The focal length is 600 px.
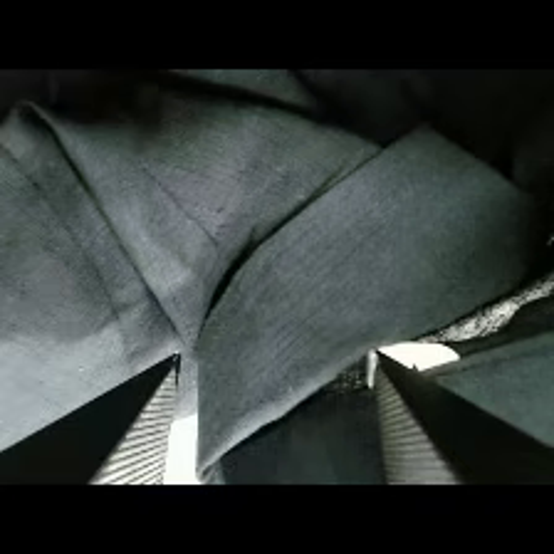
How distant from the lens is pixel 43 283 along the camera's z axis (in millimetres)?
166

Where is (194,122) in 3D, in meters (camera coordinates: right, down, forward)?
(-0.018, -0.047, 0.170)

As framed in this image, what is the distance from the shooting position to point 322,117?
18.3cm

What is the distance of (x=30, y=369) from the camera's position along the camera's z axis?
0.179m

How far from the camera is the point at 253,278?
0.187m

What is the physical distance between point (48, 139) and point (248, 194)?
0.062 m

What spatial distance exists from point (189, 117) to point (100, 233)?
0.136 feet

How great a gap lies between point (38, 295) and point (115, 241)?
26 millimetres

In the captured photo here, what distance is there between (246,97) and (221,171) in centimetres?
2.3

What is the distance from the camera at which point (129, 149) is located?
0.536ft

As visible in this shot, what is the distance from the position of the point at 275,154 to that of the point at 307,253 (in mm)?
32

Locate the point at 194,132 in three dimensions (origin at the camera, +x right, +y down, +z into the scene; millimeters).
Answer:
(-18, -45, 171)

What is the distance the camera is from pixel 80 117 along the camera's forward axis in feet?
0.507

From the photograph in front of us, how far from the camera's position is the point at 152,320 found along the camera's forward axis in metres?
0.184

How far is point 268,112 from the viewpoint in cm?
17.7

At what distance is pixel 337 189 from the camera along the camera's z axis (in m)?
0.193

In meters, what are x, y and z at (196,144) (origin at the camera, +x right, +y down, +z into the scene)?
(-0.018, -0.041, 0.173)

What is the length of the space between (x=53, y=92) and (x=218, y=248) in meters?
0.067
